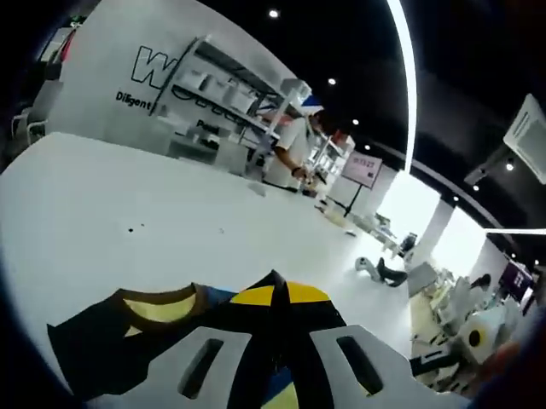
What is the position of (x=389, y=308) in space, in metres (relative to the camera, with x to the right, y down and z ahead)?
(0.370, 0.343, 0.440)

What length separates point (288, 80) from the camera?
2.536 metres

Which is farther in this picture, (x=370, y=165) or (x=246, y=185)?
(x=370, y=165)

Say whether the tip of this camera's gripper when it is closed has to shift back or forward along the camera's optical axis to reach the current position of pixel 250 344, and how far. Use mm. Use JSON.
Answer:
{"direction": "back", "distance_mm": 74}

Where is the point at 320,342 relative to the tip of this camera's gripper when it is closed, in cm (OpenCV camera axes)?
(1.8, -0.1, -7.4)

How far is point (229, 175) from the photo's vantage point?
101.2 centimetres

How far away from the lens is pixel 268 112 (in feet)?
9.123

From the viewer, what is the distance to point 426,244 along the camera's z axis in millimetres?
3823

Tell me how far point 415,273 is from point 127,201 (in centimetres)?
146.6

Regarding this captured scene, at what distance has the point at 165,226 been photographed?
0.326 meters

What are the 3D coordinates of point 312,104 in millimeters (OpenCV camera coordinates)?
(821, -2331, 3714)

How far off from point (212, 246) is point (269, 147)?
246.8 centimetres

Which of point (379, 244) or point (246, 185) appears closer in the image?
point (246, 185)

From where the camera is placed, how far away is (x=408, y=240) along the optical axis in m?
4.135

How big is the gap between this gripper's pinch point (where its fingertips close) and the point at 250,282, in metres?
0.222

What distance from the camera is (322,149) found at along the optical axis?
3587 millimetres

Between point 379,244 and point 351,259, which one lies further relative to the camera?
point 379,244

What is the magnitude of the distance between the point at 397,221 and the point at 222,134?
5.021 metres

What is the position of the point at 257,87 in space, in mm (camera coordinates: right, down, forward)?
(-315, -1824, 2389)

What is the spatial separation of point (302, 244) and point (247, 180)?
2.240 feet

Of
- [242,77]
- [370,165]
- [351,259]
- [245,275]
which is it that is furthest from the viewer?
[242,77]

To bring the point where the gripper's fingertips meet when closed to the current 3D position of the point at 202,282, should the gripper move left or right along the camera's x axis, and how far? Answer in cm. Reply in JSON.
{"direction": "left", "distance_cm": 11.8}

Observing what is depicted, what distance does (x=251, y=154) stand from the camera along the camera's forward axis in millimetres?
2517

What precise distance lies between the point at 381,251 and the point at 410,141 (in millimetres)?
2731

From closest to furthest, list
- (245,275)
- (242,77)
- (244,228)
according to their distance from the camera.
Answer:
(245,275), (244,228), (242,77)

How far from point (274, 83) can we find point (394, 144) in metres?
3.482

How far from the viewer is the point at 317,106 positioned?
151.51 inches
